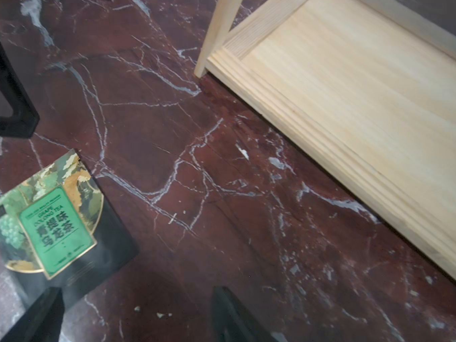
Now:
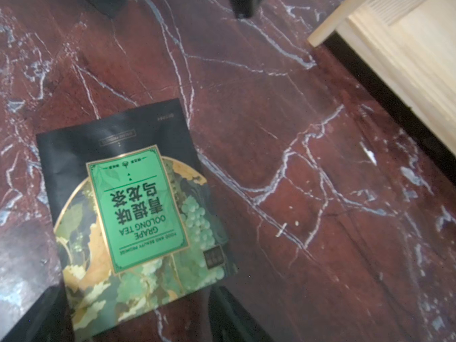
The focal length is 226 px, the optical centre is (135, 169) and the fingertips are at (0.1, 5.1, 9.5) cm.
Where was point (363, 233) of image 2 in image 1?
[236, 211]
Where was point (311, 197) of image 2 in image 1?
[196, 192]
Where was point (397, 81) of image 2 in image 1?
[247, 97]
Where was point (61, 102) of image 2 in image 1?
[13, 155]
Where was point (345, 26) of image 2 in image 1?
[208, 64]
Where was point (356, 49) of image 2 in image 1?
[220, 78]
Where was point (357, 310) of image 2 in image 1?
[230, 267]
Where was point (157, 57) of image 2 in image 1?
[79, 110]
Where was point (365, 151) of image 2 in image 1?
[239, 150]
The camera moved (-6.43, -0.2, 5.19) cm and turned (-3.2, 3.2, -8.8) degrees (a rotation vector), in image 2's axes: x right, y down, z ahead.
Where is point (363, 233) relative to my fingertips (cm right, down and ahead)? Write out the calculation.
In image 1: (236, 211)
Lens distortion: small
Corrected for the turn = (236, 211) rotated by (3.2, -3.2, 8.8) degrees = (214, 211)
Shift in x = 214 - 363 = -149 px
Pixels from centre = 214 - 135 = 79 px
Depth = (focal length * move right - pixels from centre * move ahead) / shift = (226 * (-6.43) - 79 * 5.19) / (-149) = (-1453.18 - 410.01) / (-149) = -1863.19 / (-149) = 12.5 cm
Right of the camera ~ 12.6 cm
Down from the camera ~ 3.3 cm
From the fingertips = (right, down, depth) - fingertips = (12.6, 3.3, 12.5) - (0.1, 5.1, 9.5) = (12.5, -1.8, 3.0) cm
Would the fingertips close on that exact spot? no
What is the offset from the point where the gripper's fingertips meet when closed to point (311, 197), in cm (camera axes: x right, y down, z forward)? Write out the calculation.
In image 1: (196, 192)
Lens distortion: small
Corrected for the turn = (196, 192) rotated by (3.2, -3.2, 8.8) degrees = (179, 187)
Shift in x = 179 - 311 = -132 px
Pixels from centre = 179 - 135 = 44 px
Depth = (focal length * move right - pixels from centre * move ahead) / shift = (226 * (-6.43) - 44 * 5.19) / (-132) = (-1453.18 - 228.36) / (-132) = -1681.54 / (-132) = 12.7 cm
Right of the camera = (x - centre x) * depth / focal length = (311 - 135) * 12.7 / 226 = 9.9 cm
Down from the camera = (y - centre y) * depth / focal length = (197 - 169) * 12.7 / 226 = 1.6 cm
From the fingertips = (right, down, depth) - fingertips = (9.9, 1.6, 12.7) - (0.1, 5.1, 9.5) = (9.8, -3.5, 3.2) cm
Would the fingertips close on that exact spot? no
